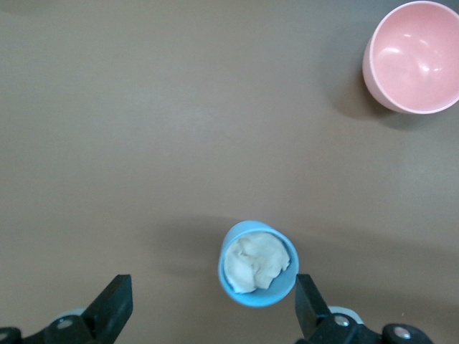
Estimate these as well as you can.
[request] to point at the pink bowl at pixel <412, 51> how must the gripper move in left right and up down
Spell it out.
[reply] Twenty-five centimetres right, then twenty-one centimetres up
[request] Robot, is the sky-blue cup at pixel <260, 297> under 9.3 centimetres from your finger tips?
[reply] No
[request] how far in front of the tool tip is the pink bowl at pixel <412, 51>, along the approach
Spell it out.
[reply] Twenty-two centimetres
